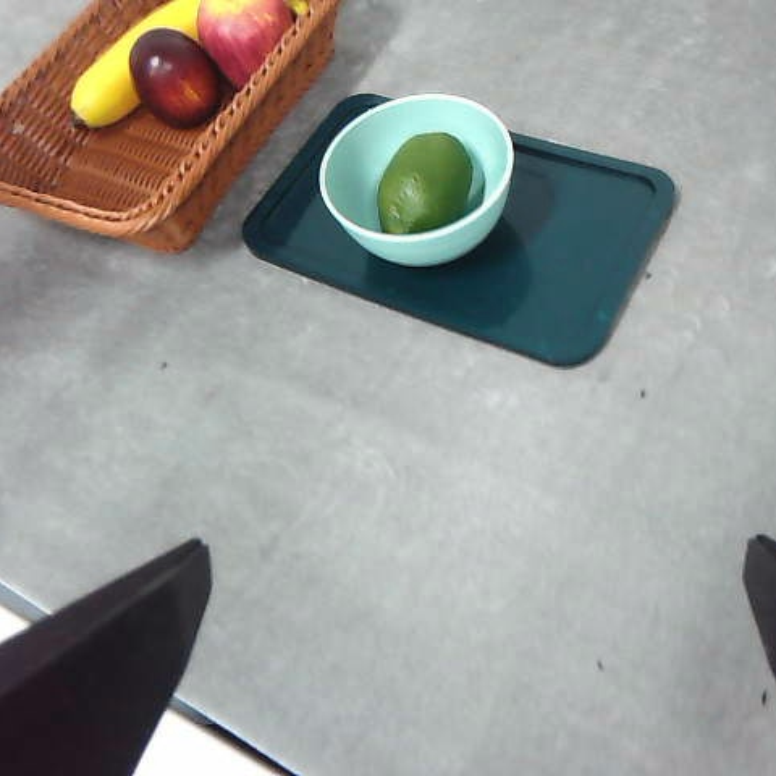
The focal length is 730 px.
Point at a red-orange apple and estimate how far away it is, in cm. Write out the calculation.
Position in the image: (246, 33)
Edge pixels: (201, 44), (277, 44)
Size in the image = 277 − 201 = 76 px
True size ≈ 5.6 cm
Distance from the camera = focal length × true size ÷ size in the image = 730 × 5.6 ÷ 76 = 53.8 cm
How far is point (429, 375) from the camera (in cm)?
43.8
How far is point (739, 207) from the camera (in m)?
0.470
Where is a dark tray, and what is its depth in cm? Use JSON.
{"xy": [594, 261], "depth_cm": 45.9}
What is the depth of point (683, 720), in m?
0.332
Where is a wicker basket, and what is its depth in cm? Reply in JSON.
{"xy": [110, 170], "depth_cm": 54.5}
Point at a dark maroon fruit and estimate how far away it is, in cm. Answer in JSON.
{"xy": [175, 76], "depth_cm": 51.4}
